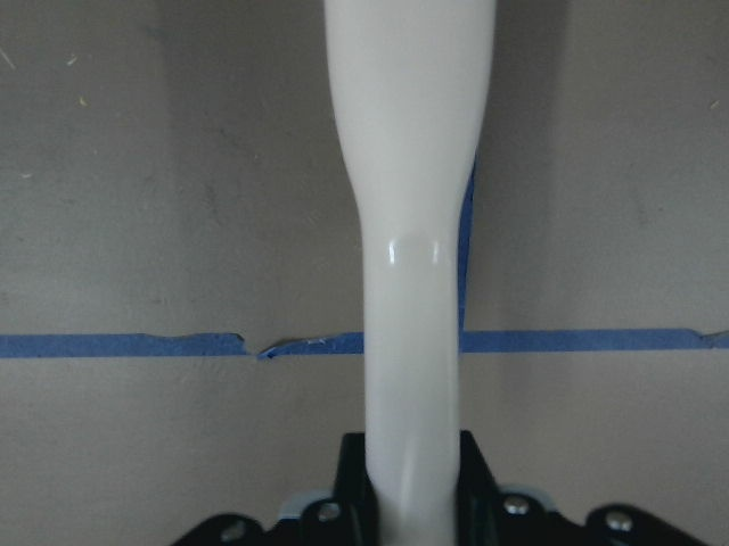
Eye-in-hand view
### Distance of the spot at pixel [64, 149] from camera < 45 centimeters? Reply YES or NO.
YES

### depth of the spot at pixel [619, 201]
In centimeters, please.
roughly 20.1 centimeters

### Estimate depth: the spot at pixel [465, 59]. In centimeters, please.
roughly 13.3 centimeters

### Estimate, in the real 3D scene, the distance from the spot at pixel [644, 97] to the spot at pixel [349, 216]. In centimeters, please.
roughly 11.4 centimeters

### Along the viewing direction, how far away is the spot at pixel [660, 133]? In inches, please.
roughly 7.6 inches

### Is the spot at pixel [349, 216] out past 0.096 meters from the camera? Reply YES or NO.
YES

